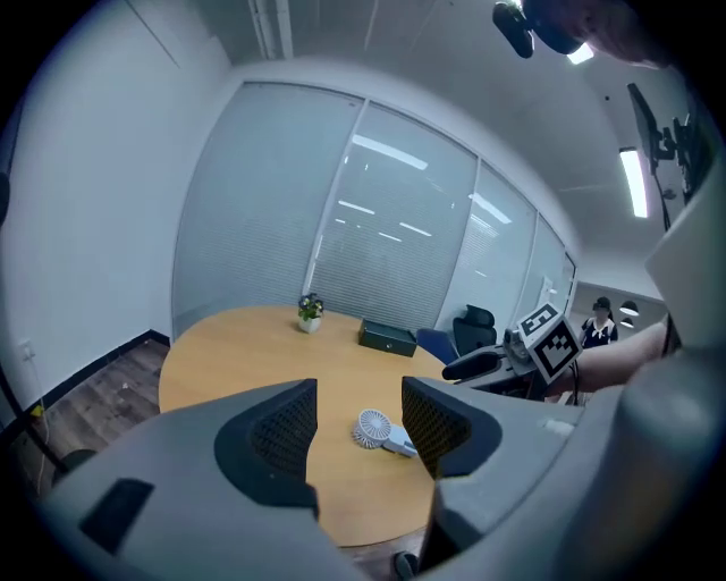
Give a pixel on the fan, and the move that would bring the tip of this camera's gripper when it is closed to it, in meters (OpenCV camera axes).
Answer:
(378, 432), offset (0.019, 0.220, 0.160)

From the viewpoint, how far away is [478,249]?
4.657ft

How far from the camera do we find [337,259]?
1.21 m

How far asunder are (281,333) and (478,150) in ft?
7.45

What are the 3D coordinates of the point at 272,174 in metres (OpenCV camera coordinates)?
(-0.667, -0.846, 1.020)

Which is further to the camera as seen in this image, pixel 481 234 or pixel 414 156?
pixel 481 234

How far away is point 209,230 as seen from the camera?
0.99 meters

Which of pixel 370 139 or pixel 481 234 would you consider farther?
pixel 481 234

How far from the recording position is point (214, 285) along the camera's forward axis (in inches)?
42.10

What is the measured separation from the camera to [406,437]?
27.3 centimetres

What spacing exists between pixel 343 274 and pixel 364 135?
1.13 metres

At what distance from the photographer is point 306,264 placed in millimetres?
1175

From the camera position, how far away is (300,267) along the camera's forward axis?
1.17 meters

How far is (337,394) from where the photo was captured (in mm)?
395

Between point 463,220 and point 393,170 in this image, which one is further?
point 463,220

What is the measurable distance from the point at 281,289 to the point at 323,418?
3.411 ft

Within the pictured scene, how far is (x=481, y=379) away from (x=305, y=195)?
1333 mm

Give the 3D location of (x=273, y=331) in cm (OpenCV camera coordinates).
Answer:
(-34.8, 16.2, 60.5)
